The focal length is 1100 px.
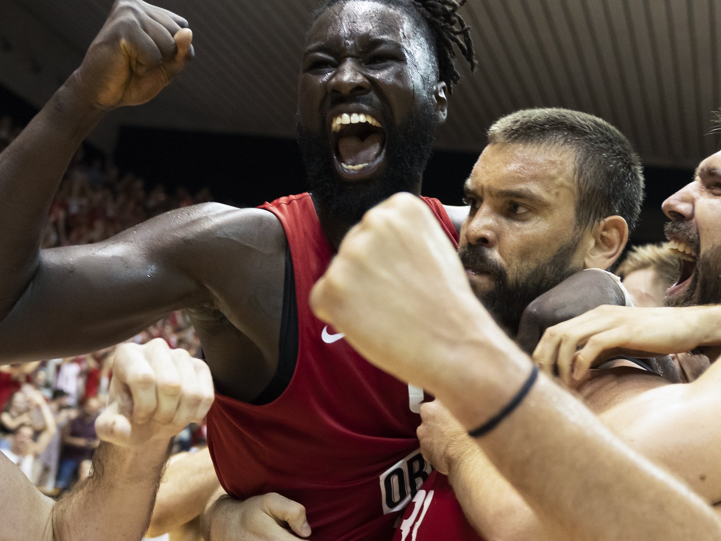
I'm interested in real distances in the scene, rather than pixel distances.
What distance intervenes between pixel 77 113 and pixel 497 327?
1.21m

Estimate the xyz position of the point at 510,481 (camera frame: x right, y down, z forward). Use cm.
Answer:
(19, 27, 138)

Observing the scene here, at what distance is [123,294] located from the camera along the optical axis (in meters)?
2.47

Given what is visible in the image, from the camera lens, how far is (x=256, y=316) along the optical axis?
2.56 m

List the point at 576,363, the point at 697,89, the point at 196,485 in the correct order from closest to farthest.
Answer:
the point at 576,363, the point at 196,485, the point at 697,89

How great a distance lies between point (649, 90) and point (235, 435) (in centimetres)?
1149

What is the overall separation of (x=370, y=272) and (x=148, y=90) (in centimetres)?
112

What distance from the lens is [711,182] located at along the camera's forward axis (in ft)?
7.64

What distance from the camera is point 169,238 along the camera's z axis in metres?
2.55

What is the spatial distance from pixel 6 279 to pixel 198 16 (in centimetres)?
1157

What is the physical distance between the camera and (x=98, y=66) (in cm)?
221

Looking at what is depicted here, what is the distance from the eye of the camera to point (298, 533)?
249 cm

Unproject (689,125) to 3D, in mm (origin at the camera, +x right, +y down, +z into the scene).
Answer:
(4211, -1855, 14104)

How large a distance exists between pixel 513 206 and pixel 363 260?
122 centimetres

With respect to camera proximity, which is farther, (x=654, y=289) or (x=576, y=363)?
(x=654, y=289)

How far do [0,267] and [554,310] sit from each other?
114 centimetres

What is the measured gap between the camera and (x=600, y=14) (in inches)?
455

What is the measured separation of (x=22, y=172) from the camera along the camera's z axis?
2252mm

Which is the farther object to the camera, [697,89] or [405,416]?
[697,89]

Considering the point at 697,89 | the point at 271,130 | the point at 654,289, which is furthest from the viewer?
the point at 271,130

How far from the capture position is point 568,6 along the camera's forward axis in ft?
37.8

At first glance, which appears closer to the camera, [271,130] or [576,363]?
[576,363]

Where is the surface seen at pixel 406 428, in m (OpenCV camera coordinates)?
(0.11, 0.38, 2.60)
